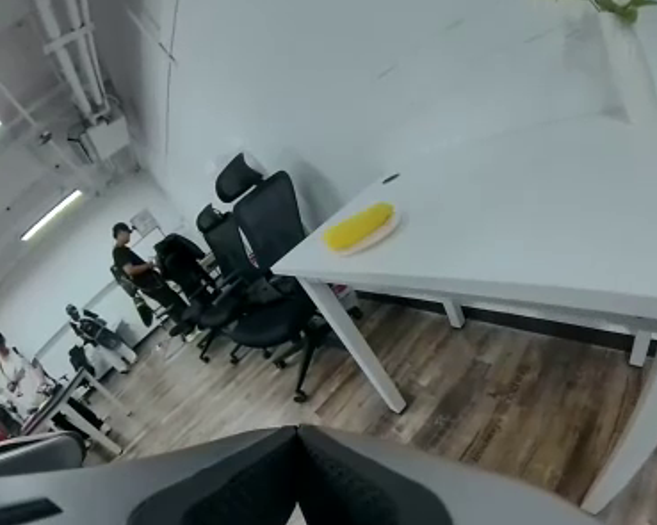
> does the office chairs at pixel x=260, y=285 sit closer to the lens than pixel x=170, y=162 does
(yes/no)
Yes
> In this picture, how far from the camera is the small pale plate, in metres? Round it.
0.5
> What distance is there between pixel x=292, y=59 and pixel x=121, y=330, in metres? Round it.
5.6
